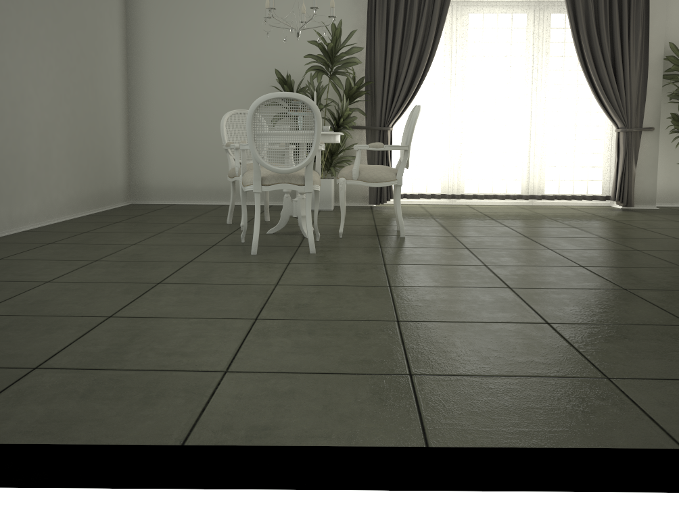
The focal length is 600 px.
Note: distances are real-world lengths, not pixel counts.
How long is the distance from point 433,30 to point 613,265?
3970mm

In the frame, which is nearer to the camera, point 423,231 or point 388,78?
point 423,231

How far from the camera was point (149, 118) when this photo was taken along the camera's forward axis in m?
7.16

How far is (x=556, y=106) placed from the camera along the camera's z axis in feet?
22.6

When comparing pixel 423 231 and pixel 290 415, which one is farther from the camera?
pixel 423 231

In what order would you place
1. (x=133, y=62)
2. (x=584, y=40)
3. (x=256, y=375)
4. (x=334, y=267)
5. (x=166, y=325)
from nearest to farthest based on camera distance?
(x=256, y=375), (x=166, y=325), (x=334, y=267), (x=584, y=40), (x=133, y=62)

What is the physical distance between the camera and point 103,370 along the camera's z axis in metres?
1.95

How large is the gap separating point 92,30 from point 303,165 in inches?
145

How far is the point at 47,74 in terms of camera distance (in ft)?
17.3

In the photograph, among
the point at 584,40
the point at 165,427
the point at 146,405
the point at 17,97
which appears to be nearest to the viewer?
the point at 165,427

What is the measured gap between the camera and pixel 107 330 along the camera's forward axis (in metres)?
2.35

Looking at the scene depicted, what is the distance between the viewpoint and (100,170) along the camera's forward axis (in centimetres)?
645

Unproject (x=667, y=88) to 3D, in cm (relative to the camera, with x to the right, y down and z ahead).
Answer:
(404, -205, 720)

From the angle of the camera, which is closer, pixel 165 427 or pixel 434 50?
pixel 165 427

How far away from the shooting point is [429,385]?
1843 millimetres

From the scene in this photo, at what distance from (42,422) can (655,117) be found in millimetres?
7333

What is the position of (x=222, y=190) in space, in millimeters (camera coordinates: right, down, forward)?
(-1440, -788, 7290)

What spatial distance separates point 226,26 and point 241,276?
4.67 metres

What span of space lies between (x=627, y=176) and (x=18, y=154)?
6.24 metres

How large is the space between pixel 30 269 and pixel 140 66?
434cm

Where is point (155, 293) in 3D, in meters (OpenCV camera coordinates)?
(-0.89, 0.19, 2.92)

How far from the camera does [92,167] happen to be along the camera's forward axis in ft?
20.5

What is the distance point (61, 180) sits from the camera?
5.61 metres
